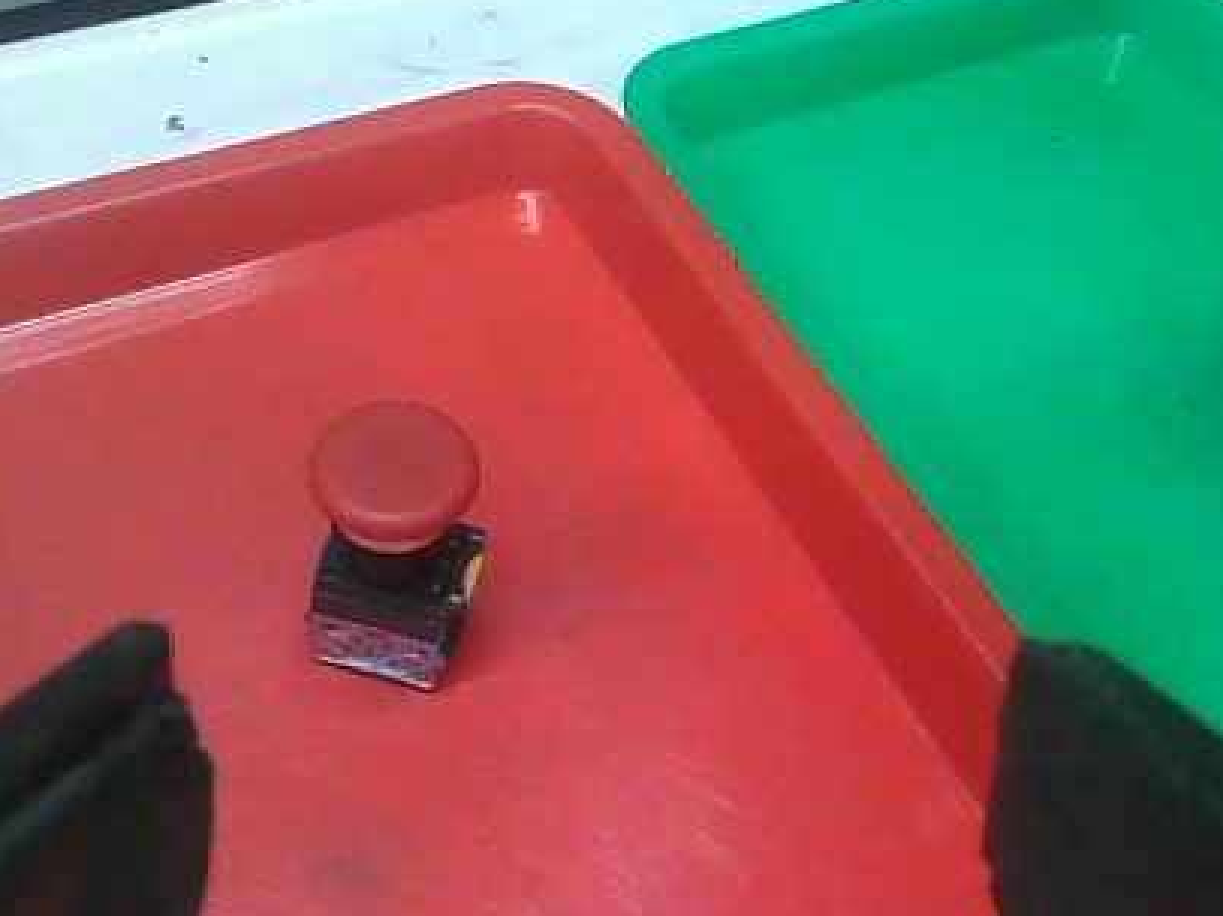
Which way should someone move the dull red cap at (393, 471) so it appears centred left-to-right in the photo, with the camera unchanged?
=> right
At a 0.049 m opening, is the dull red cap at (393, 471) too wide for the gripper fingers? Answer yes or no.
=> no
